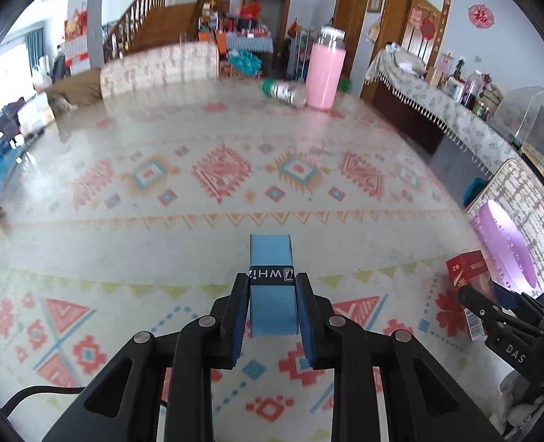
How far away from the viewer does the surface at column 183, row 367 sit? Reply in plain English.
The camera is 4.9 centimeters from the surface at column 183, row 367.
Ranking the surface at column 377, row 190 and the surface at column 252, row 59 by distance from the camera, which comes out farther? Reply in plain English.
It's the surface at column 252, row 59.
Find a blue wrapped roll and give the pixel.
column 272, row 292
